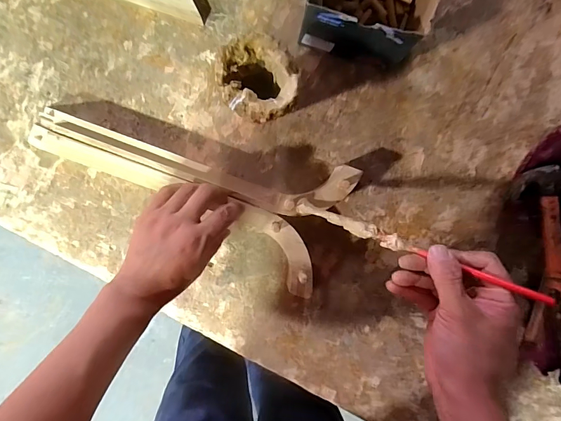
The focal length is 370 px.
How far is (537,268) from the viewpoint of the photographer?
51.6 cm

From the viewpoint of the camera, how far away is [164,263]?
1.230 ft

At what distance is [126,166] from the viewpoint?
0.433m

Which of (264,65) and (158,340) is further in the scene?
(158,340)

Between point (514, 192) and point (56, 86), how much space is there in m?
0.613

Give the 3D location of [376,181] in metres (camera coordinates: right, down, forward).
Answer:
(0.129, -0.040, 0.506)

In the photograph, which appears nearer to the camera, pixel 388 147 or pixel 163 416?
pixel 388 147

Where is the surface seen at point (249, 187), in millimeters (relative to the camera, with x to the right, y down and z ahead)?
(-40, -30, 463)

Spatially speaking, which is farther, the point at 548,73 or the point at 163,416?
the point at 163,416

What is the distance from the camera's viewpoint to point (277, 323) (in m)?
0.512

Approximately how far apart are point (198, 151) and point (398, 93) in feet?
0.919

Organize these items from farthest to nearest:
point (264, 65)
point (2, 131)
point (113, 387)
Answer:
point (113, 387) > point (2, 131) > point (264, 65)

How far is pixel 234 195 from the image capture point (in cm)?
44.7

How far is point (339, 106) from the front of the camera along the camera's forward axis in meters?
0.497

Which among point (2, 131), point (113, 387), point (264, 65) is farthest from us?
point (113, 387)

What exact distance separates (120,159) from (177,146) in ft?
0.269

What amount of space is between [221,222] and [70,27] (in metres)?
0.339

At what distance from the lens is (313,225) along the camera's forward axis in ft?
1.656

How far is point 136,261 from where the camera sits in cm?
38.1

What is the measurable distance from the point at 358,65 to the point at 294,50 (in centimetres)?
8.7

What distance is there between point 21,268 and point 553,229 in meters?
1.364

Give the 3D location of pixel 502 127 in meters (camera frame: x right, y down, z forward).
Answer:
(0.298, -0.112, 0.513)

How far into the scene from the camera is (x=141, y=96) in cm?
47.8
